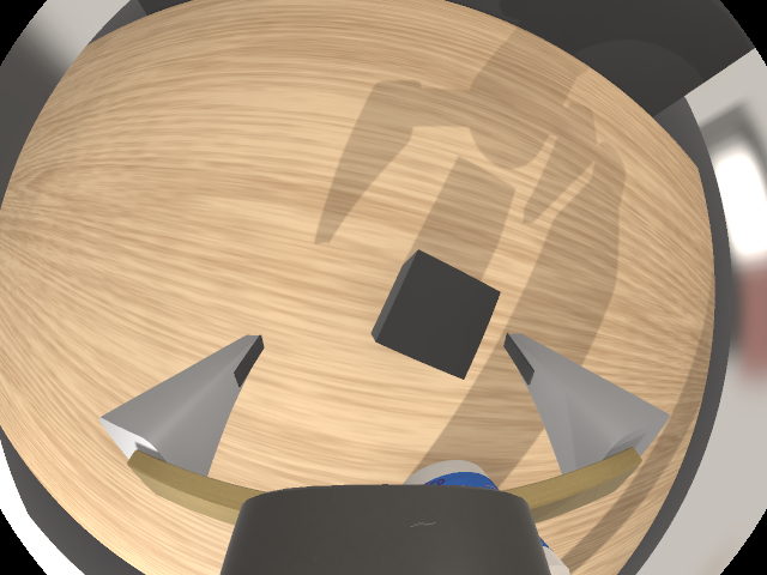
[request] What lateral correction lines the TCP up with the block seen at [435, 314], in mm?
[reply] right by 20 millimeters
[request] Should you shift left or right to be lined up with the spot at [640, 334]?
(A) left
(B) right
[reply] B
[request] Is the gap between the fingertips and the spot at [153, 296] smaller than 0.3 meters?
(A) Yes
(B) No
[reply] A
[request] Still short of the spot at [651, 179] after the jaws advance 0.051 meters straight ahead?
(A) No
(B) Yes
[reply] B
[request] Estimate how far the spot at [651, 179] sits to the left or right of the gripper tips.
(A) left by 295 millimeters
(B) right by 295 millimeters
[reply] B
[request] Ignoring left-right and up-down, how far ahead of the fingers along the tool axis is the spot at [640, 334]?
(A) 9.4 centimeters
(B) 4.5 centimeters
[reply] B
